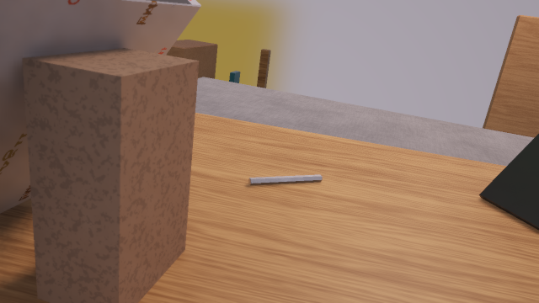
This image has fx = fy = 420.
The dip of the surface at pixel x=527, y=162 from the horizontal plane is 50°.
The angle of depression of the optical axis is 19°.
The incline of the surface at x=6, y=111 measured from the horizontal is 56°.
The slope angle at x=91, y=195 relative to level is 90°.
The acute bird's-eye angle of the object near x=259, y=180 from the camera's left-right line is 23°.
